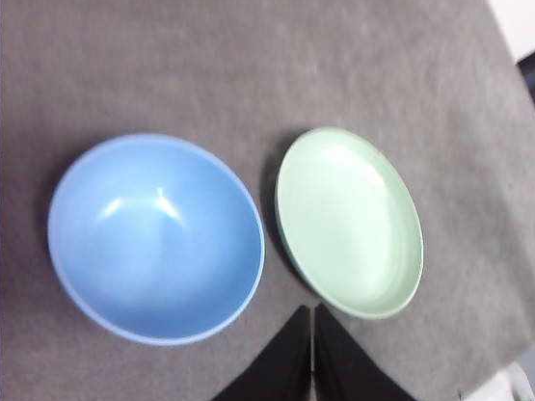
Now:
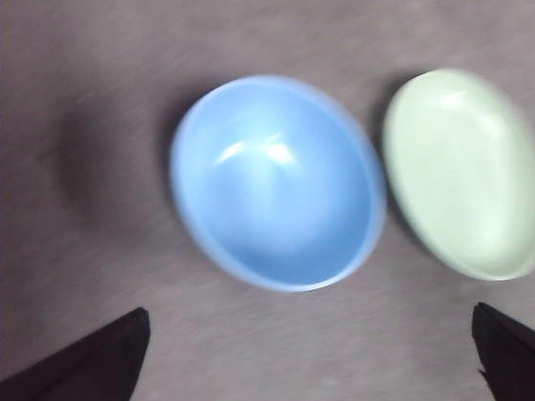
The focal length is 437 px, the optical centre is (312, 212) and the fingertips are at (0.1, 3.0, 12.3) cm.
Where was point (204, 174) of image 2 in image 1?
[83, 232]
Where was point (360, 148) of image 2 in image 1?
[248, 201]
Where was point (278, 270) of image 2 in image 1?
[158, 324]
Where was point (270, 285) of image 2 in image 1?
[148, 340]
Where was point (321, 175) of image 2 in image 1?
[209, 228]
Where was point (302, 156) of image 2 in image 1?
[189, 210]
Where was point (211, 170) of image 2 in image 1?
[90, 227]
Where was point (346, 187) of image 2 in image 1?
[235, 238]
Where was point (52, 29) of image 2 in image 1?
out of view
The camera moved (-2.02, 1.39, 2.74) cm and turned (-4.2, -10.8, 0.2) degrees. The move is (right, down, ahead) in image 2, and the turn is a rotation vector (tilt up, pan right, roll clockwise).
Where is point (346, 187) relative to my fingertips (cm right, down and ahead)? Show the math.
Same point in image 1: (235, 238)
Lens distortion: small
With the camera's turn undone = (235, 238) rotated by (4.2, 10.8, -0.2) degrees = (318, 206)
Parallax in x = 318 - 346 = -28 px
Pixels from centre = 318 - 312 = 6 px
Depth = (focal length × move right - pixels from centre × move ahead) / parallax = (437 × (-2.02) - 6 × 2.74) / (-28) = (-882.74 - 16.44) / (-28) = -899.18 / (-28) = 32.1 cm
Right of the camera = (x - centre x) × depth / focal length = (346 - 312) × 32.1 / 437 = 2.5 cm
Down from the camera = (y - centre y) × depth / focal length = (187 - 212) × 32.1 / 437 = -1.8 cm
Offset = (right, down, depth) - fingertips = (2.5, -1.8, 32.1) - (0.1, 3.0, 12.3) = (2.4, -4.8, 19.8) cm
Between the fingers? no
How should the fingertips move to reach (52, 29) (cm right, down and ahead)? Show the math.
Same point in image 1: out of view, so can't triangulate
Depth by eye ≈ 27.7 cm
Right of the camera = (x - centre x) × depth / focal length = (52 - 312) × 27.7 / 437 = -16.5 cm
Down from the camera = (y - centre y) × depth / focal length = (29 - 212) × 27.7 / 437 = -11.6 cm
Offset = (right, down, depth) - fingertips = (-16.5, -11.6, 27.7) - (0.1, 3.0, 12.3) = (-16.6, -14.6, 15.4) cm
Between the fingers? no
